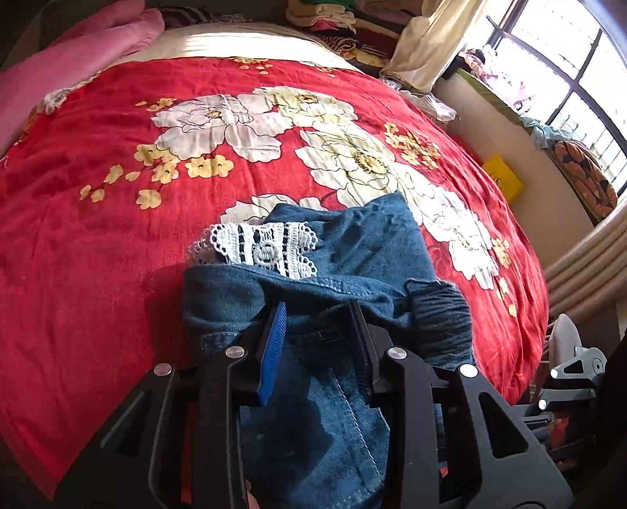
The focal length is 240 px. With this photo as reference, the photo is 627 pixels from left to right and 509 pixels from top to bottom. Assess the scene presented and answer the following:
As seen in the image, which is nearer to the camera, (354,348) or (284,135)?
(354,348)

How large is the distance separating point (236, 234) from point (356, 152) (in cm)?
20.5

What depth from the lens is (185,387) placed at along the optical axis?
6.1 cm

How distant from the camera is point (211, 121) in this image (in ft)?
0.734

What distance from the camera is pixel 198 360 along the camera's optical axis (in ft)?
0.301

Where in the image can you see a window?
[568, 58]

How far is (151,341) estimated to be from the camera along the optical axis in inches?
4.38

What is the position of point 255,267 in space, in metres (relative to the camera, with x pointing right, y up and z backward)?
(-0.027, -0.008, -0.113)

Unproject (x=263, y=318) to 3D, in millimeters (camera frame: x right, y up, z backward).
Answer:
(-22, -30, -100)

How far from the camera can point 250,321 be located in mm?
100

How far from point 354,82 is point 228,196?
48.3 centimetres

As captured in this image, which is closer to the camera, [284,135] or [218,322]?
[218,322]

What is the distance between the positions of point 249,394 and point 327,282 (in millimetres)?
69

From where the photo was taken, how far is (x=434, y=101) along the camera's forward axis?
1.154 metres

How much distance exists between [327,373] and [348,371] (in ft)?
0.033

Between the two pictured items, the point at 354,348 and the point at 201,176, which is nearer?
the point at 354,348

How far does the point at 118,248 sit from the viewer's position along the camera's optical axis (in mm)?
131

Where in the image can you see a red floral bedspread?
[98, 219]

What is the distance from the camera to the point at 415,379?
2.42 inches
